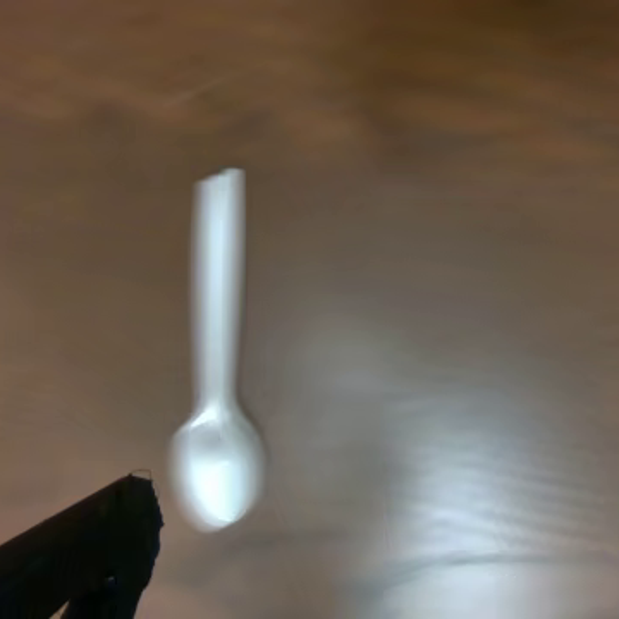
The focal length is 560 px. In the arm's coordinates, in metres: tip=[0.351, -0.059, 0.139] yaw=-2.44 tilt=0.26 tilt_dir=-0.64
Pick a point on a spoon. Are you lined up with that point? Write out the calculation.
Spoon: pixel (217, 458)
Going straight down, the gripper lands at: (406, 320)
Gap right in the picture ≈ -0.087 m
Gap up in the picture ≈ -0.067 m
Picture right, in the arm's axes = (cos(yaw), sin(yaw)) = (cos(-2.44), sin(-2.44)) = (-0.764, -0.645)
Picture up, in the arm's axes = (-sin(yaw), cos(yaw)) = (0.645, -0.764)
Move = gap right * picture right + gap up * picture up = -0.087 * (-0.764, -0.645) + (-0.067) * (0.645, -0.764) = (0.023, 0.107) m
Target = tip + move = (0.351, -0.059) + (0.023, 0.107) = (0.374, 0.048) m
Length of the move = sqrt(0.023^2 + 0.107^2) = 0.109 m
Lined up (within 0.02 m)? 0.109 >= 0.02, so no
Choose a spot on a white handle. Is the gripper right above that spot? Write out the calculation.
White handle: pixel (217, 215)
Going straight down, the gripper lands at: (406, 320)
Gap right in the picture ≈ -0.081 m
Gap up in the picture ≈ 0.044 m
Picture right, in the arm's axes = (cos(yaw), sin(yaw)) = (cos(-2.44), sin(-2.44)) = (-0.764, -0.645)
Picture up, in the arm's axes = (-sin(yaw), cos(yaw)) = (0.645, -0.764)
Move = gap right * picture right + gap up * picture up = -0.081 * (-0.764, -0.645) + 0.044 * (0.645, -0.764) = (0.090, 0.019) m
Target = tip + move = (0.351, -0.059) + (0.090, 0.019) = (0.441, -0.040) m
Length of the move = sqrt(0.090^2 + 0.019^2) = 0.092 m
Lined up (within 0.02 m)? 0.092 >= 0.02, so no
